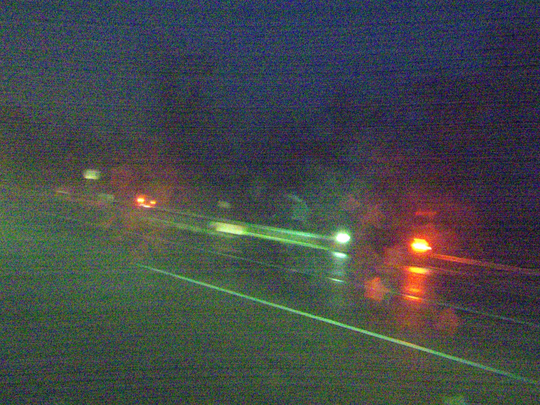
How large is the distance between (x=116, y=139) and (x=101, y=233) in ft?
58.1

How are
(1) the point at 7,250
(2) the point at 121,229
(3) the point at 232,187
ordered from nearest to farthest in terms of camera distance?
(1) the point at 7,250, (2) the point at 121,229, (3) the point at 232,187

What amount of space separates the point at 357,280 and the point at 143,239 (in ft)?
23.9

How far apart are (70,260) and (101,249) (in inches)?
67.1

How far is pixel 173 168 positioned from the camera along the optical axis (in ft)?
177

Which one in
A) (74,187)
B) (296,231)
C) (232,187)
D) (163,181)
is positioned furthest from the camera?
(163,181)

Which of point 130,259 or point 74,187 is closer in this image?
point 130,259

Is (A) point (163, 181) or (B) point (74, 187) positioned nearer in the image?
(B) point (74, 187)

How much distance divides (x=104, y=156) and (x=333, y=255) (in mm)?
21023

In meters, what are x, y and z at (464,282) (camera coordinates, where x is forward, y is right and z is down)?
(12.19, 6.93, 2.77)

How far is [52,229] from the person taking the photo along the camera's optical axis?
11.2m

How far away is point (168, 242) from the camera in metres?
12.0

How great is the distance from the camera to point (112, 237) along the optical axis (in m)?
10.9

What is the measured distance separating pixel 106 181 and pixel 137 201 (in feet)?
20.4

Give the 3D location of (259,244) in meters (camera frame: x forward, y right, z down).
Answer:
(15.49, -0.50, 1.91)

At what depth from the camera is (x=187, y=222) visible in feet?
54.1

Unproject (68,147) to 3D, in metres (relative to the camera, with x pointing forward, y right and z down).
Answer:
(25.49, -15.82, -4.16)

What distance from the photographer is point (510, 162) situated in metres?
1.62

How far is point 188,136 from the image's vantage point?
178ft

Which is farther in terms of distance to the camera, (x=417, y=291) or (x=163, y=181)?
(x=163, y=181)

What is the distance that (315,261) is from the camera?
40.0ft

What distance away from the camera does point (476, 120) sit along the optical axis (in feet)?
4.51

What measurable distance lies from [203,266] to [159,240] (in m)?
4.60
